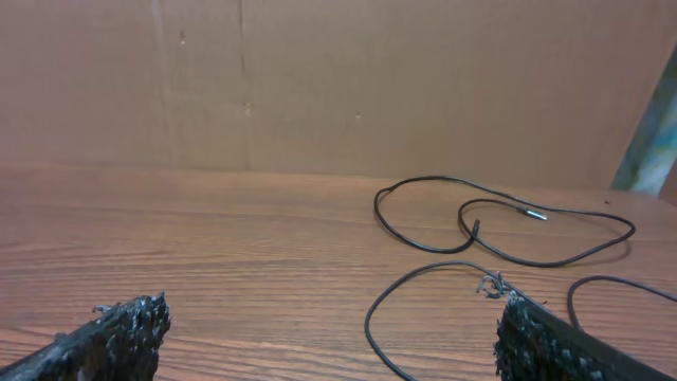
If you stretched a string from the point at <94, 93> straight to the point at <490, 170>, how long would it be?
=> Roughly 0.713 metres.
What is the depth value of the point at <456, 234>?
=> Roughly 0.468 metres.
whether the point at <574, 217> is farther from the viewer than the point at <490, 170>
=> No.
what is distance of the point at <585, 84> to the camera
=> Roughly 0.547 metres.
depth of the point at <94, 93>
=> Roughly 0.592 metres.
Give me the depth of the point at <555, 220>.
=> Roughly 0.516 metres.
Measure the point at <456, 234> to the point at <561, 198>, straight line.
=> Roughly 0.256 metres.
